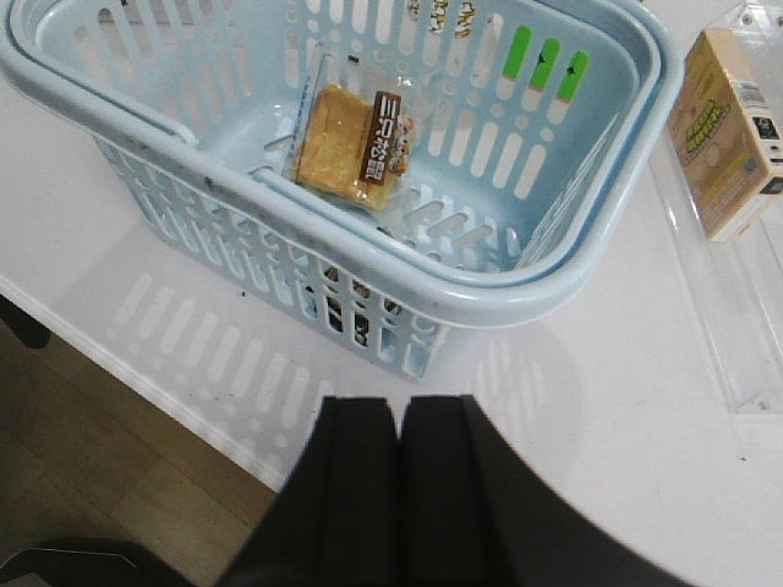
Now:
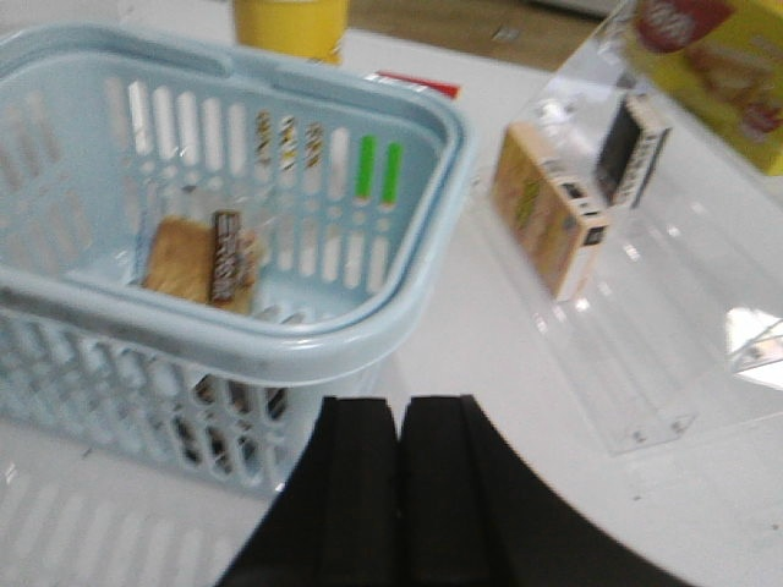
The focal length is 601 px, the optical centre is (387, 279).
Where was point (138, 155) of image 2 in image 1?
[307, 12]
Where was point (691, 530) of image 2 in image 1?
out of view
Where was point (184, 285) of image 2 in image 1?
[338, 157]
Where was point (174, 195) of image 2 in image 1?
[338, 62]
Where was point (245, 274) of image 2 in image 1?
[398, 161]
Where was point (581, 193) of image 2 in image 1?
[774, 133]
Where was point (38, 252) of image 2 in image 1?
[207, 95]
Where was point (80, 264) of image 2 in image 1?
[240, 110]
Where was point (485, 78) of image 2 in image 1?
out of view
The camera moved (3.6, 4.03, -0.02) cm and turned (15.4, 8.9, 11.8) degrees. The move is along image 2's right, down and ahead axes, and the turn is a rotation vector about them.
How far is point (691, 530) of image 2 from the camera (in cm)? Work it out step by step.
Match in image 1: out of view, so can't triangulate
Depth ≈ 38.2 cm
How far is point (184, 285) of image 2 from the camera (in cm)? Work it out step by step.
Match in image 1: (338, 157)
Lens distortion: small
Corrected for the turn = (338, 157) rotated by (-15.4, -8.9, -11.8) degrees = (236, 341)
Shift in y = 341 − 285 = 56 px
Pixels from centre = 341 − 279 = 62 px
Depth = (focal length × move down − pixels from centre × move ahead) ÷ shift = (601 × 4.03 − 62 × (-0.02)) ÷ 56 = (2422.03 − (-1.24)) ÷ 56 = 2423.27 ÷ 56 = 43.3 cm
